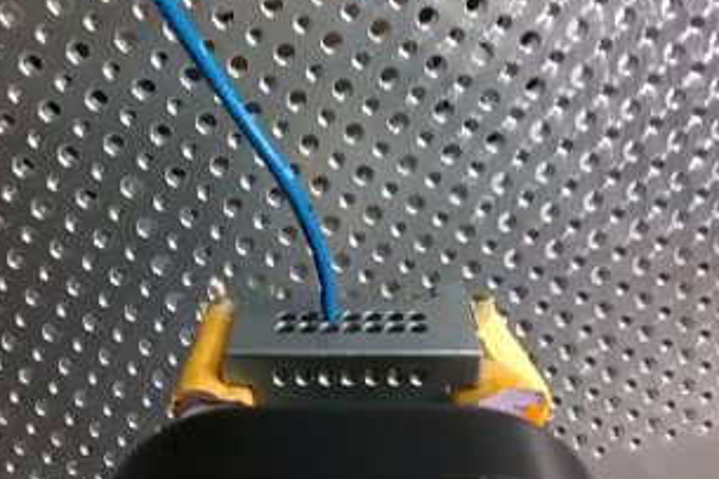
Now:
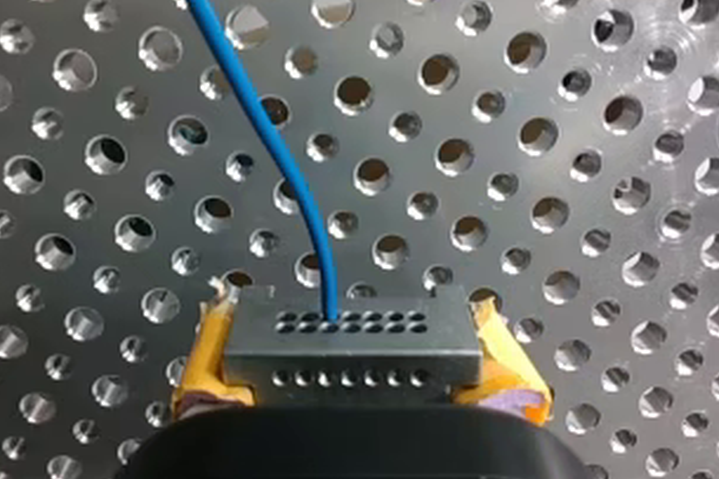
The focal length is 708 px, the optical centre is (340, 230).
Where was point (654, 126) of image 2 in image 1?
[398, 34]
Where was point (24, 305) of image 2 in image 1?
[32, 143]
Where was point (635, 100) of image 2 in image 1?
[386, 18]
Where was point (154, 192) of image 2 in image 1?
[107, 73]
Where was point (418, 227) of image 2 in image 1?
[266, 95]
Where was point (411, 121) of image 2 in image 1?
[260, 31]
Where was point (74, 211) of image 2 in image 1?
[60, 84]
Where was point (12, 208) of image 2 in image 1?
[23, 83]
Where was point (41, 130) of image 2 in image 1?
[39, 36]
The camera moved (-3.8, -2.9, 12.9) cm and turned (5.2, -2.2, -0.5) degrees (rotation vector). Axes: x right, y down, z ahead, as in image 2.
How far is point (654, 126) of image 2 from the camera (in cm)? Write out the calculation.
Same point in image 1: (398, 34)
Lens distortion: small
Corrected for the turn = (398, 34) rotated by (-5.2, 2.2, 0.5) degrees = (425, 102)
Shift in x = 425 - 654 = -229 px
Pixels from centre = 425 - 340 = 85 px
Depth = (focal length * move right - pixels from centre * move ahead) / shift = (708 * (-3.8) - 85 * 12.9) / (-229) = (-2690.4 - 1096.5) / (-229) = -3786.9 / (-229) = 16.5 cm
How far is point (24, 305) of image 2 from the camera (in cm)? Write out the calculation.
Same point in image 1: (32, 143)
Lens distortion: small
Corrected for the turn = (32, 143) rotated by (-5.2, 2.2, 0.5) degrees = (66, 206)
Shift in y = 206 - 305 = -99 px
Pixels from centre = 206 - 230 = -24 px
Depth = (focal length * move down - pixels from centre * move ahead) / shift = (708 * (-2.9) - (-24) * 12.9) / (-99) = (-2053.2 - (-309.6)) / (-99) = -1743.6 / (-99) = 17.6 cm
